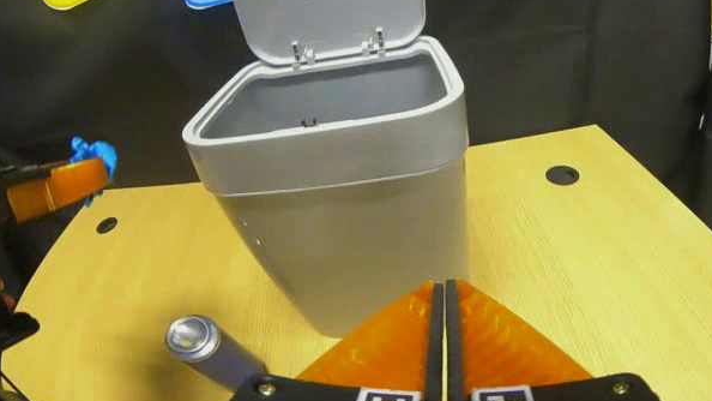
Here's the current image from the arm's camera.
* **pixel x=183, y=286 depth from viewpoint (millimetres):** 515
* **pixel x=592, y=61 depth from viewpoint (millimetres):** 542
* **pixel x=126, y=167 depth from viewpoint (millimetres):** 722
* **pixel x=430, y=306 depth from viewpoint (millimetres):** 128
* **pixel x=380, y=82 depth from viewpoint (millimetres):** 373
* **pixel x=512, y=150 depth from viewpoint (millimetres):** 603
